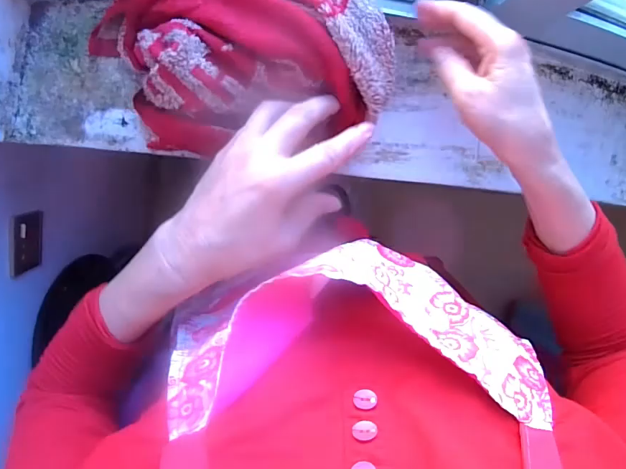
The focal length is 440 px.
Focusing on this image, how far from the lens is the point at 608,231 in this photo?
10.71 inches

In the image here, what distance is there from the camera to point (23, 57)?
0.32m

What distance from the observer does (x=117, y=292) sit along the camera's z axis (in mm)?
287

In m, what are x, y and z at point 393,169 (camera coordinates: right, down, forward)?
(0.069, -0.055, 0.371)

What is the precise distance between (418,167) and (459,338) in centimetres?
17.6

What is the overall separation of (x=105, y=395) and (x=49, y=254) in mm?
435

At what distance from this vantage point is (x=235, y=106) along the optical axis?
30.9 centimetres

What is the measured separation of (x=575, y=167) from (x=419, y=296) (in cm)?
25.3

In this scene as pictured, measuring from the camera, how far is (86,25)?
1.052 feet

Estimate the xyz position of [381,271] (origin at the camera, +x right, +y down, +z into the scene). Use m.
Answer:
(0.043, 0.023, 0.274)

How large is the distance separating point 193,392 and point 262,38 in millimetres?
228

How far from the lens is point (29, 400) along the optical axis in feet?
0.93

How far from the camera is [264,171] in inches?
10.20

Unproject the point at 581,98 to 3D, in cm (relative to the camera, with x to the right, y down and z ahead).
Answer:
(27.7, -12.8, 37.5)

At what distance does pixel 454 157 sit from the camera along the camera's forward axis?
0.38 m

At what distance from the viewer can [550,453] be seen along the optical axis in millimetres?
185
